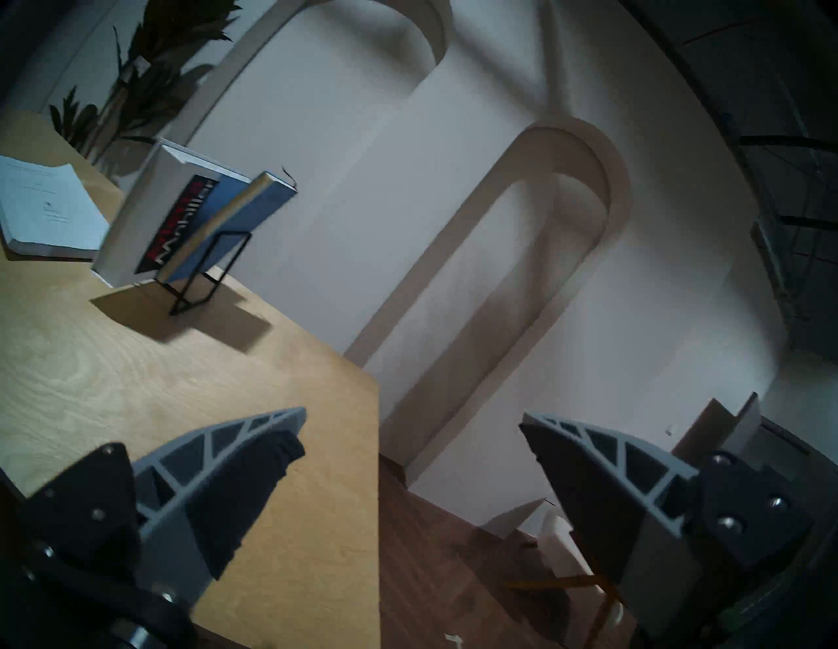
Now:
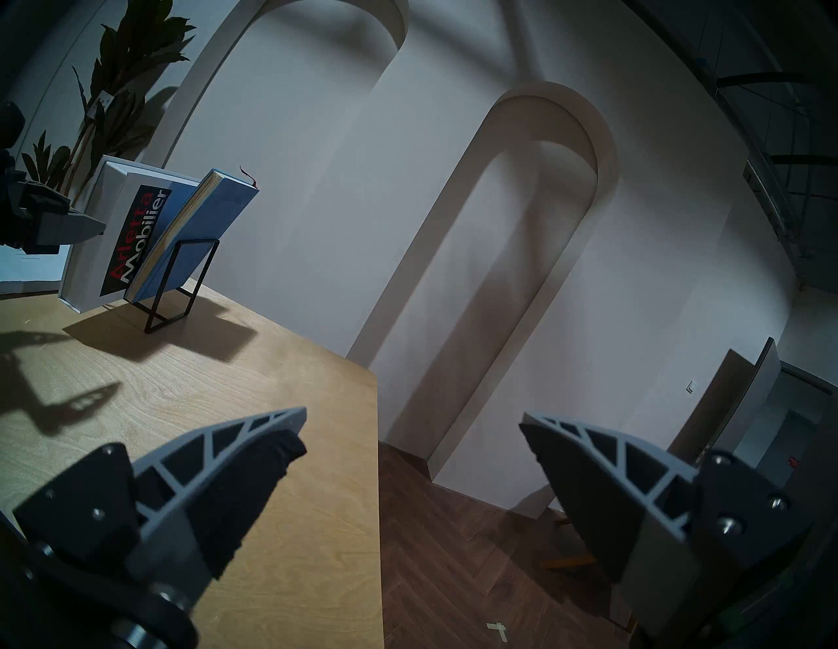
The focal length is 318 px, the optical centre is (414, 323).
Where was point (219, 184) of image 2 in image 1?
[270, 185]
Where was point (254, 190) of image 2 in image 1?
[294, 192]
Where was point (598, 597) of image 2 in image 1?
[554, 623]
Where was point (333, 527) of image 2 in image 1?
[337, 524]
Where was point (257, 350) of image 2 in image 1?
[272, 344]
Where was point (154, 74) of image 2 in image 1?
[193, 49]
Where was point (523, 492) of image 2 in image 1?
[494, 511]
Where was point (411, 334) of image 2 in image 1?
[407, 342]
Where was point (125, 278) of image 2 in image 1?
[159, 259]
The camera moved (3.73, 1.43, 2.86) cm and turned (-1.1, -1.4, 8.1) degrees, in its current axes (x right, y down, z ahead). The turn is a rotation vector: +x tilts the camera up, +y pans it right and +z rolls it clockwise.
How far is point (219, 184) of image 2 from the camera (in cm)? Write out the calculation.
In image 1: (270, 185)
Lens distortion: too large to triangulate
Estimated depth ~ 35.3 cm
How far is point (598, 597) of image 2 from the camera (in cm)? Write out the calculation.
In image 1: (554, 623)
Lens distortion: too large to triangulate
Estimated depth ~ 145.1 cm
